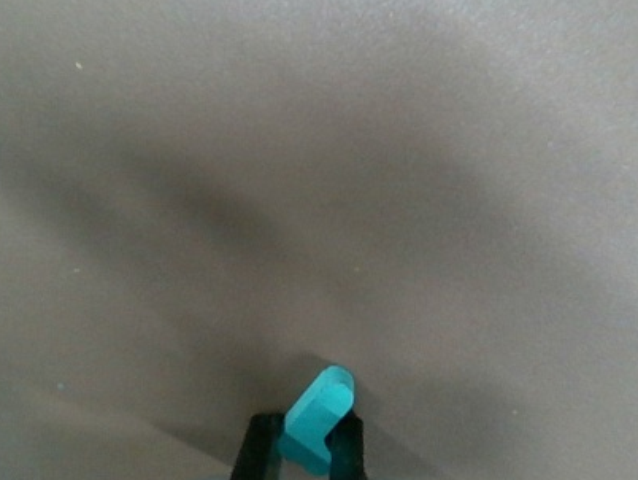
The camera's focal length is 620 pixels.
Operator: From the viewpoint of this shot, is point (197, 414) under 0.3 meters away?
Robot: Yes.
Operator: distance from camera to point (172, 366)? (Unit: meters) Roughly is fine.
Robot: 0.15 meters.
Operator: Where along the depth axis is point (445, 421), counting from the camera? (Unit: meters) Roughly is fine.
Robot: 0.16 meters.
